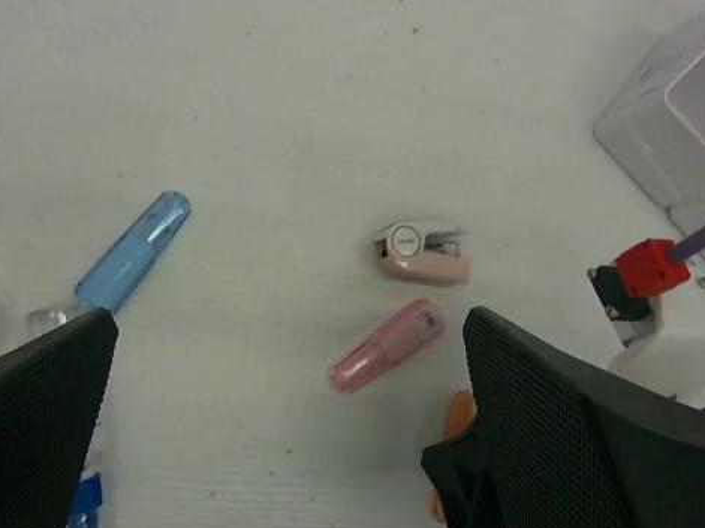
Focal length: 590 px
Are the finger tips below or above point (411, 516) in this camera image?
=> Above
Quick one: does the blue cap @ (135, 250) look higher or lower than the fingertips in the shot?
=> Higher
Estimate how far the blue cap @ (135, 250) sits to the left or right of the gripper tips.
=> Left: 0.094 m
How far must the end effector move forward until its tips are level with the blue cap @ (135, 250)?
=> Approximately 0.145 m
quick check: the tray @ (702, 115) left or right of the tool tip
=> Right
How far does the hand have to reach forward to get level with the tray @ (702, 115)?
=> Approximately 0.289 m
